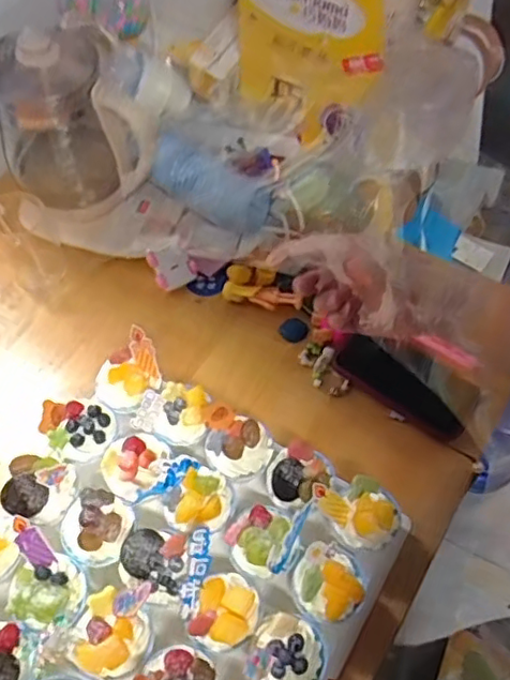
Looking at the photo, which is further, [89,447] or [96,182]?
[96,182]

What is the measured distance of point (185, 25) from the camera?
92.8cm

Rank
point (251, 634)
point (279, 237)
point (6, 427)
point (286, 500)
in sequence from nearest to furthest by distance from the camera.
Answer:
point (251, 634) → point (286, 500) → point (6, 427) → point (279, 237)

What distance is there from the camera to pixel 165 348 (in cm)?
76.5

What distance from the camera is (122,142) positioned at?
2.558 feet

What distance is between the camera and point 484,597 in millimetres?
1299

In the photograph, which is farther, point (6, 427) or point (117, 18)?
point (117, 18)

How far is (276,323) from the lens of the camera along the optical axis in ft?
2.565

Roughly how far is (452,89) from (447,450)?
16.64 inches

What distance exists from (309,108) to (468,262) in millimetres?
455

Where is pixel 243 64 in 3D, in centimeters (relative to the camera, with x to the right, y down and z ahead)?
(-1.2, -33.9, 80.4)

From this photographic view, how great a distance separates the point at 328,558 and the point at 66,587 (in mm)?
227

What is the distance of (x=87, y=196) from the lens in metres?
0.817

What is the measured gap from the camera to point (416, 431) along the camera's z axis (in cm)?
70.4

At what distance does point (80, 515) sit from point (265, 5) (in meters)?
0.574

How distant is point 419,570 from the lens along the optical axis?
24.68 inches

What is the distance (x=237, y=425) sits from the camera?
0.624 meters

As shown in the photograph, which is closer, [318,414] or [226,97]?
[318,414]

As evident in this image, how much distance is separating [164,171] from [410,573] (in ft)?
1.829

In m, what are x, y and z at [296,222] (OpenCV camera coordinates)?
(0.052, -0.145, 0.794)

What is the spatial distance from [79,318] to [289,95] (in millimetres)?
383

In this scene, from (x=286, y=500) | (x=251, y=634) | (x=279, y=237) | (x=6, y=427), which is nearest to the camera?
(x=251, y=634)

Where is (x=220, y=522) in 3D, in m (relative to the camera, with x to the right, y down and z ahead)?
(-0.032, 0.171, 0.588)
